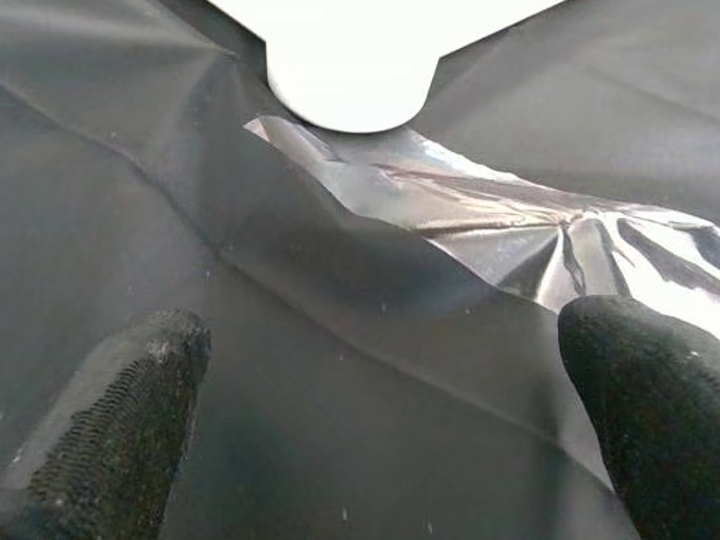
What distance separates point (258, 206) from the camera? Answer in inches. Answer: 5.4 inches.
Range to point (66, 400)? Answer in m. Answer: 0.068 metres.
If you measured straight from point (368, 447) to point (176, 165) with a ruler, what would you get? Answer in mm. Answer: 89 millimetres.
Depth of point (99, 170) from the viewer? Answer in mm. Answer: 145 millimetres.
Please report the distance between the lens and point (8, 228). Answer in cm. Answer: 12.9 centimetres.
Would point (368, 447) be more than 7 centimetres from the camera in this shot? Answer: Yes.
